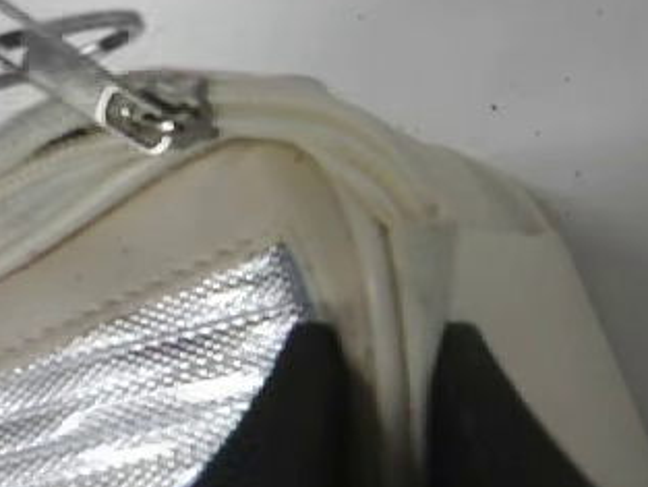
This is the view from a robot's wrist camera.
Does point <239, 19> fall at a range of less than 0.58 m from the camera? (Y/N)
Y
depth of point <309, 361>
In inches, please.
about 4 in
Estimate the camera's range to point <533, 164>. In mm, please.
about 229 mm
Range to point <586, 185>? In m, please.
about 0.22 m
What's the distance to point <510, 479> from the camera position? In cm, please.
about 8 cm
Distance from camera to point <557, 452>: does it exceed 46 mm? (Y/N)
Y
